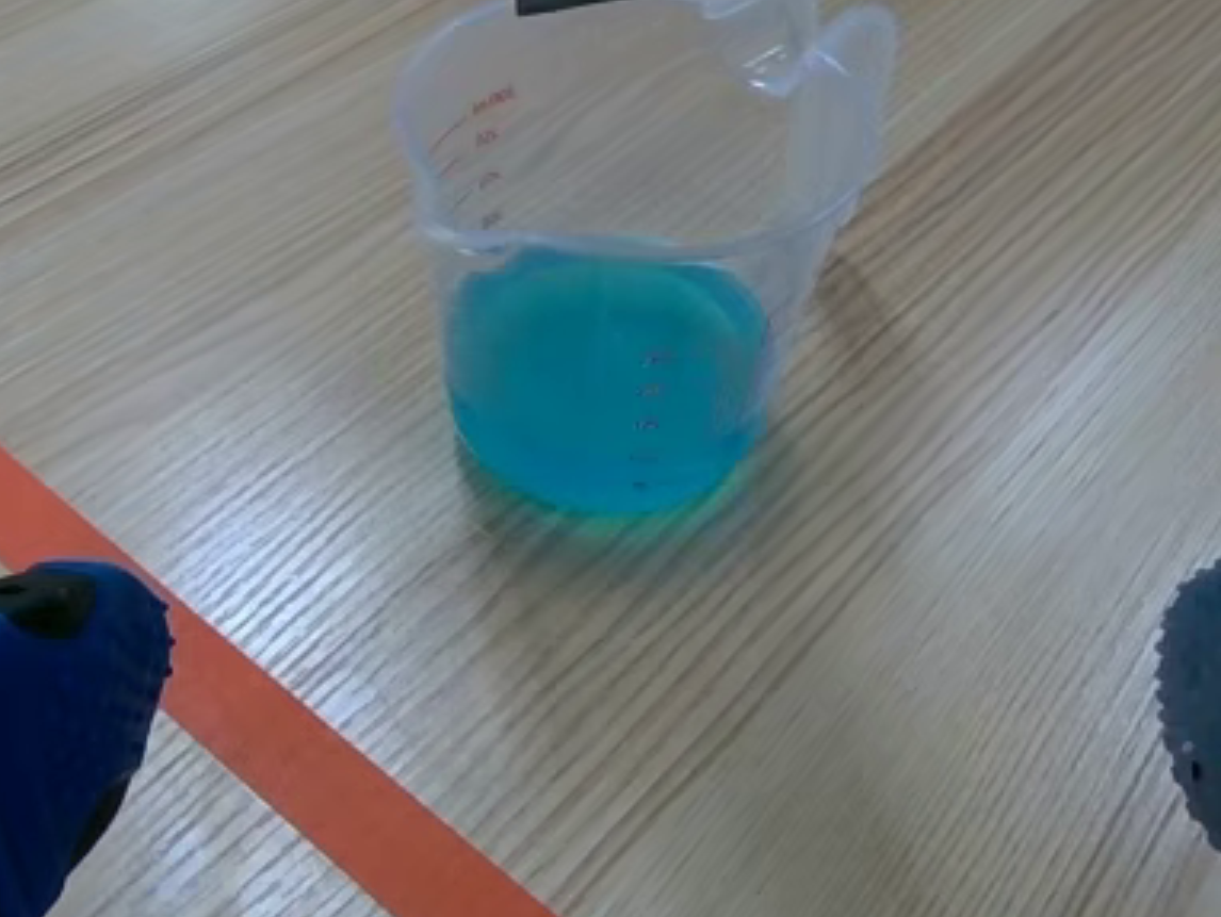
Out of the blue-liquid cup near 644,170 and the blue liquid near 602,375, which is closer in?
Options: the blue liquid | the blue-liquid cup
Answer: the blue liquid
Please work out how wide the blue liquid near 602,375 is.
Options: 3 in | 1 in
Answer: 3 in
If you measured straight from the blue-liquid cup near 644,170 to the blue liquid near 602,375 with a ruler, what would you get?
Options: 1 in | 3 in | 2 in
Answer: 3 in
